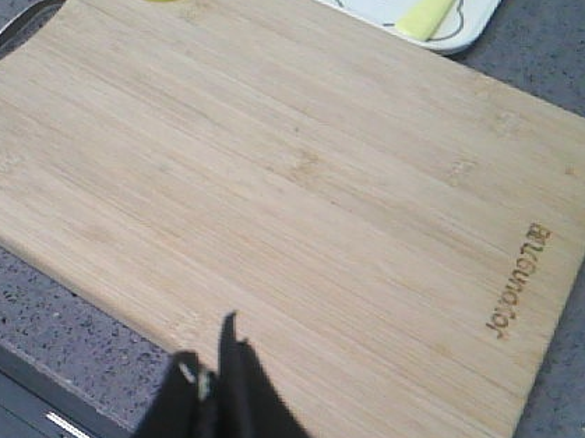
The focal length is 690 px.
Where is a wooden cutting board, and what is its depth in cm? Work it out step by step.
Location: (229, 147)
Opposite edges: (47, 22), (548, 341)
Size in the image = sqrt((548 - 47)**2 + (341 - 22)**2) = 594 px
Actual size ~ 32.2 cm
Distance = focal length * actual size / size in the image = 690 * 32.2 / 594 = 37.4 cm
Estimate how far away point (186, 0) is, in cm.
43.2
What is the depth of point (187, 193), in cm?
35.7
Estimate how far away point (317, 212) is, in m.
0.352
